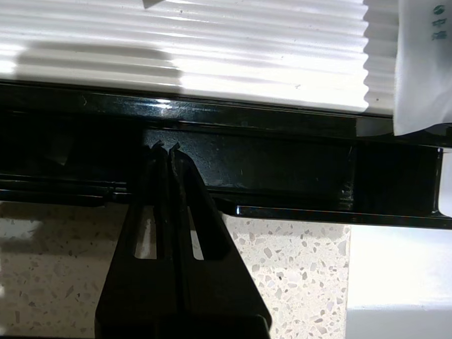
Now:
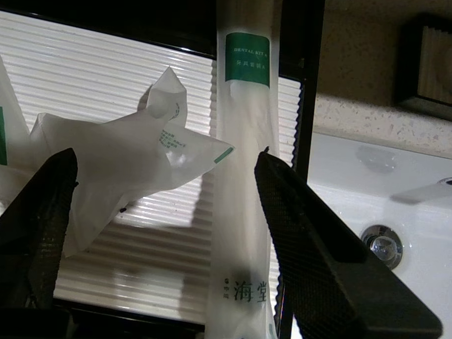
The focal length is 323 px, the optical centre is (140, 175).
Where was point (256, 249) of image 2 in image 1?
out of view
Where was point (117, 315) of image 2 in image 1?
[242, 110]
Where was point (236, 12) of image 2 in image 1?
out of view
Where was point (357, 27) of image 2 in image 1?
out of view
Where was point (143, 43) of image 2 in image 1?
out of view
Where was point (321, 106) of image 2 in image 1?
out of view
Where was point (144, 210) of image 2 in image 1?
out of view
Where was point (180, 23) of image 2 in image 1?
out of view
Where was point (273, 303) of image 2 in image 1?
out of view
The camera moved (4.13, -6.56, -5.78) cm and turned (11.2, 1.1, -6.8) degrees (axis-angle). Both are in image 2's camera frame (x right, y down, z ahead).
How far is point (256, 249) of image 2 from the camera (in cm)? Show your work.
Match in image 1: out of view, so can't triangulate
Depth by eye ≈ 16.1 cm
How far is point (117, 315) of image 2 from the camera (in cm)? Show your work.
Match in image 1: (242, 110)
Lens distortion: small
With the camera's turn undone = (242, 110) rotated by (-11.2, -1.1, 6.8) degrees = (237, 186)
Shift in y = 186 - 315 = -129 px
Pixels from centre = 186 - 175 = 11 px
Depth = (focal length × move down - pixels from centre × move ahead) / shift = (323 × (-6.56) - 11 × (-5.78)) / (-129) = (-2118.88 - (-63.58)) / (-129) = -2055.3 / (-129) = 15.9 cm
